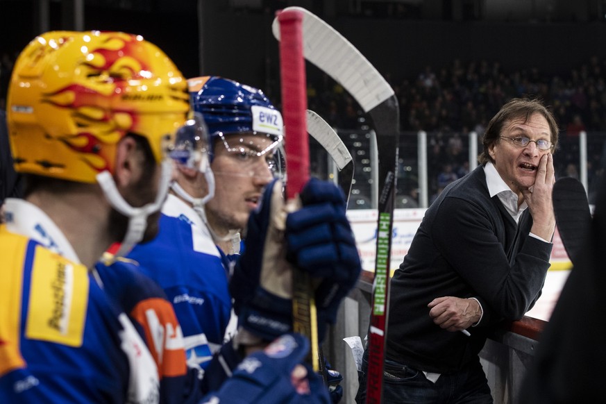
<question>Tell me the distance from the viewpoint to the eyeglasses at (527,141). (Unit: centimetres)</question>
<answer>Around 283.8 cm</answer>
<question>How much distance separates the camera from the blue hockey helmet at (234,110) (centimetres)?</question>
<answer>Around 224.0 cm</answer>
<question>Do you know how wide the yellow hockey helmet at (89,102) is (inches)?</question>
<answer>Around 8.7 in</answer>
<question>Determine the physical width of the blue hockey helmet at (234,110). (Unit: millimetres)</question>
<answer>Around 205 mm</answer>
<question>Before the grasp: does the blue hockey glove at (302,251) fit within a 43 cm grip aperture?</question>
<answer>Yes</answer>
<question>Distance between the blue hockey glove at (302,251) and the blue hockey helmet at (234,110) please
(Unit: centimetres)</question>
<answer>Around 66.2 cm</answer>
